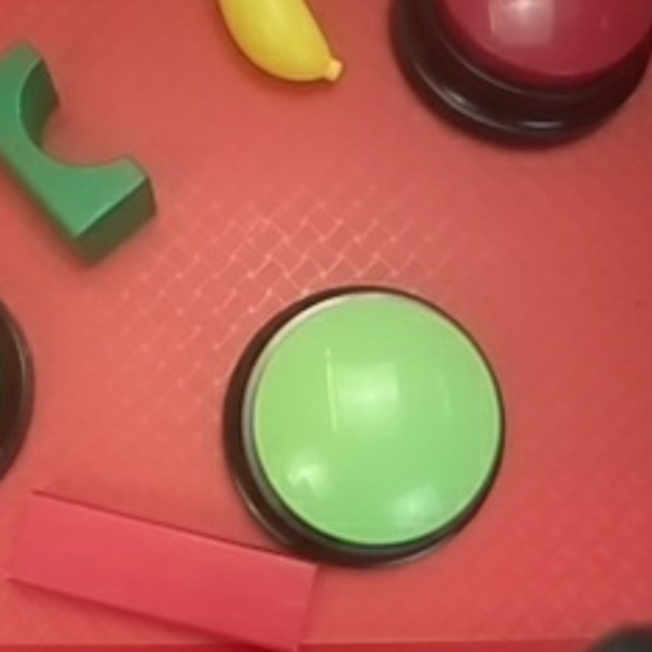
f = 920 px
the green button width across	7.5 centimetres.
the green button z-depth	26.3 centimetres.
